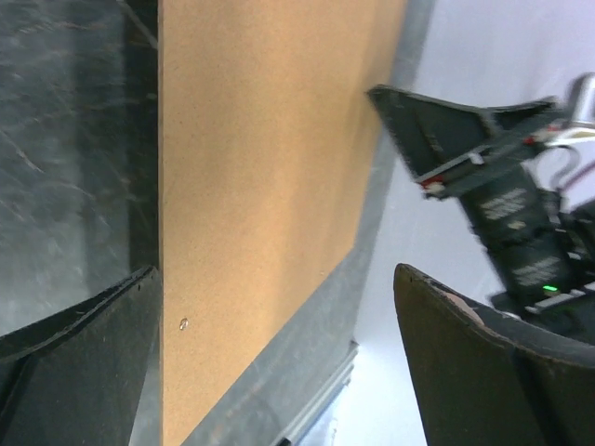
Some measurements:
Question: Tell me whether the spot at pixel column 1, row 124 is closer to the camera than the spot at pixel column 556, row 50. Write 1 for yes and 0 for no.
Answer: 1

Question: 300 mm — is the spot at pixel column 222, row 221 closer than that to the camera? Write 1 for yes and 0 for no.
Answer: 1

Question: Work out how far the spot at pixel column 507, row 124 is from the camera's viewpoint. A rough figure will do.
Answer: Its depth is about 274 mm.

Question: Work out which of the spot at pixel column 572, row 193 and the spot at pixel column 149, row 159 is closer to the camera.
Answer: The spot at pixel column 149, row 159 is closest.

